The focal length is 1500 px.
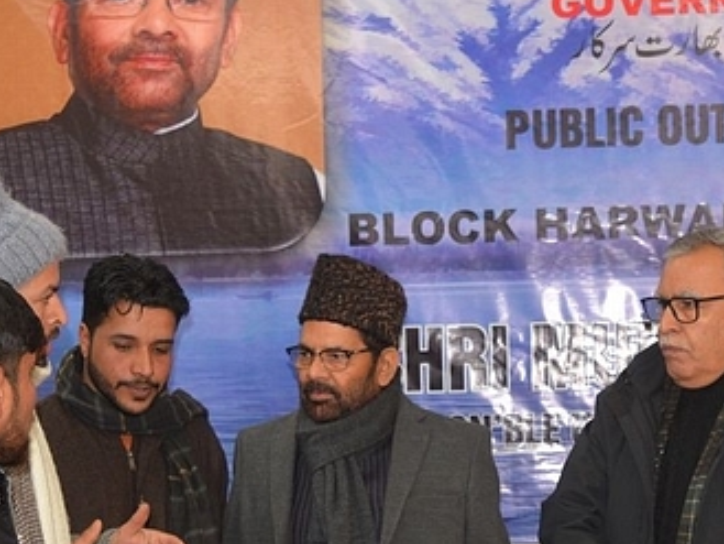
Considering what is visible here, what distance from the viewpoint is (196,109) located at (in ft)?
13.8

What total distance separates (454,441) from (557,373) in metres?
1.02

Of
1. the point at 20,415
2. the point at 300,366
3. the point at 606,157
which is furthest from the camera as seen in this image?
the point at 606,157

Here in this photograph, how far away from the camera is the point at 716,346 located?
9.71 feet

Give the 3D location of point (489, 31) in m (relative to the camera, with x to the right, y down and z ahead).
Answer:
(0.35, -0.66, 4.11)

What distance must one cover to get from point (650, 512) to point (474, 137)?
147 centimetres

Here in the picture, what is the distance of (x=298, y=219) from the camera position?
13.6ft

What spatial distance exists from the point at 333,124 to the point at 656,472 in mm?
1584

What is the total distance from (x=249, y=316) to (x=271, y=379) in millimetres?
187

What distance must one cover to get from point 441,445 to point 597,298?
3.67ft

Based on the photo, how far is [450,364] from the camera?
4100mm

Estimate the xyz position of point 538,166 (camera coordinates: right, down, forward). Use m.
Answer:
(0.48, -0.29, 4.09)

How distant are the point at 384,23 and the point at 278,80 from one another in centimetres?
33

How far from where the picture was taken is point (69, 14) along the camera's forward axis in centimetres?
426

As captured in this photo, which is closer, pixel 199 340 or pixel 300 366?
pixel 300 366

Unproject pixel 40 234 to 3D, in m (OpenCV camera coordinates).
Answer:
(-0.57, -0.07, 2.74)

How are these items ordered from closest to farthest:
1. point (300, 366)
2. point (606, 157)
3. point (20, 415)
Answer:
point (20, 415)
point (300, 366)
point (606, 157)

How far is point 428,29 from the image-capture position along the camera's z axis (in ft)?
13.5

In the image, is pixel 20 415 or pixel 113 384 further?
pixel 113 384

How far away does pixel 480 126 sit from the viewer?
13.5 feet

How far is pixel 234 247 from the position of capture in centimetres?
417

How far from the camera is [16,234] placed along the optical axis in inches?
106

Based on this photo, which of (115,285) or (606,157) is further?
(606,157)
